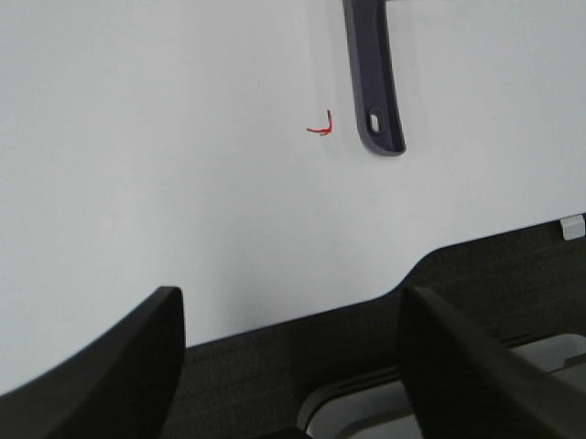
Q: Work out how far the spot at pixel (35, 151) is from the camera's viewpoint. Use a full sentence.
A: The spot at pixel (35, 151) lies at roughly 32.3 cm from the camera.
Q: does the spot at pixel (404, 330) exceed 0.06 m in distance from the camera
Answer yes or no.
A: yes
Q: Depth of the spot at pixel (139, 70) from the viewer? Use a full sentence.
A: Seen from the camera, the spot at pixel (139, 70) lies at a depth of 33.6 cm.
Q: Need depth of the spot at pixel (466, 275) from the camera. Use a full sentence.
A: Seen from the camera, the spot at pixel (466, 275) lies at a depth of 97.5 cm.
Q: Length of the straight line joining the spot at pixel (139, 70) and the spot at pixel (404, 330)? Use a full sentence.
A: In the real scene, the spot at pixel (139, 70) and the spot at pixel (404, 330) are separated by 29.2 cm, point to point.
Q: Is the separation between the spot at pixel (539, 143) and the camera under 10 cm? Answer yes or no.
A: no
